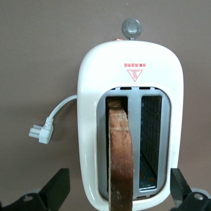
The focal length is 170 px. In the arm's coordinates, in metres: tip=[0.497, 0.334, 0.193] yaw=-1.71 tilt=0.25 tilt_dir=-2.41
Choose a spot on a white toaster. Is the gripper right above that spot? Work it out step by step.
White toaster: at (90, 88)
Spot straight below the gripper: (120, 171)
Offset right in the image: about -0.025 m
Offset up in the image: about 0.076 m
Image right, in the arm's axes = (cos(yaw), sin(yaw)) = (cos(-1.71), sin(-1.71)) = (-0.139, -0.990)
Image up, in the arm's axes = (-sin(yaw), cos(yaw)) = (0.990, -0.139)
Move = offset right * image right + offset up * image up = -0.025 * (-0.139, -0.990) + 0.076 * (0.990, -0.139) = (0.079, 0.014) m
Goal = tip + move = (0.497, 0.334) + (0.079, 0.014) = (0.576, 0.348) m
Distance to move = sqrt(0.079^2 + 0.014^2) = 0.080 m
Lined up (within 0.02 m)? 0.080 >= 0.02, so no
